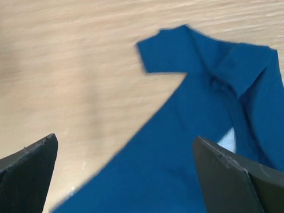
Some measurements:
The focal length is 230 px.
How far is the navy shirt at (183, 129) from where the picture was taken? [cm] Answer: The camera is 41.4 cm from the navy shirt at (183, 129).
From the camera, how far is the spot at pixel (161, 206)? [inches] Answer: 15.6 in from the camera.
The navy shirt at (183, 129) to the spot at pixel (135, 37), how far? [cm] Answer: They're about 19.7 cm apart.
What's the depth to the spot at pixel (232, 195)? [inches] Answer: I'd estimate 3.8 in.
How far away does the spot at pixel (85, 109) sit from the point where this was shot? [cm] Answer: About 42.3 cm from the camera.
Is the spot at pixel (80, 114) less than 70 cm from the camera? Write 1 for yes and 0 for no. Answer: 1
